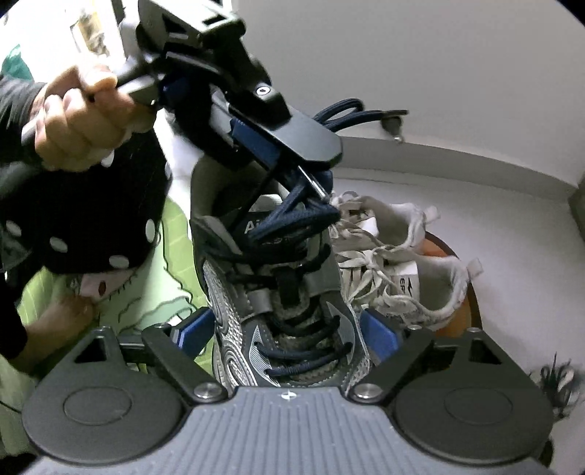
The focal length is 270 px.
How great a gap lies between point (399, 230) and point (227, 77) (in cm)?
30.6

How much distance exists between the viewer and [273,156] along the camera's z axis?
0.352 feet

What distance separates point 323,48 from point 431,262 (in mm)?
418

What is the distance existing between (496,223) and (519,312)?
0.692 feet

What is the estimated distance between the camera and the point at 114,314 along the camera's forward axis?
0.37 metres

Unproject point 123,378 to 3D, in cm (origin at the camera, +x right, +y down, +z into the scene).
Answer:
(-4.4, 3.4, 5.3)

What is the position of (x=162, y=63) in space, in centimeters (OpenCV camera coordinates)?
(-7.8, -10.6, 11.8)

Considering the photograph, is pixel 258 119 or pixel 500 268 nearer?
pixel 258 119

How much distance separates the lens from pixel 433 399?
49 mm

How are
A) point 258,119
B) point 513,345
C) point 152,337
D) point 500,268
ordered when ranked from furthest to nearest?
point 500,268, point 513,345, point 258,119, point 152,337

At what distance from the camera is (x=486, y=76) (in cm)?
38.7

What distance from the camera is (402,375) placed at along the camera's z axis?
0.201 feet

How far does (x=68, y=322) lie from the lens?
32.8cm

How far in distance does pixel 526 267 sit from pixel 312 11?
0.66 m

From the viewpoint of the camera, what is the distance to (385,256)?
304 mm

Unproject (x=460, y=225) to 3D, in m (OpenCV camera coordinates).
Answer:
(0.335, -0.038, 0.482)

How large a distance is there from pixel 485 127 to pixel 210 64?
2.210 feet

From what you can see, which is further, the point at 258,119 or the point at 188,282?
the point at 188,282

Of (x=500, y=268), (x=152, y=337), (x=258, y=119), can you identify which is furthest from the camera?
(x=500, y=268)

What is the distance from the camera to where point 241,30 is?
3.32 inches

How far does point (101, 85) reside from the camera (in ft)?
0.35

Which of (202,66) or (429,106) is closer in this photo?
(202,66)

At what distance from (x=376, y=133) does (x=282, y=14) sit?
31.3cm
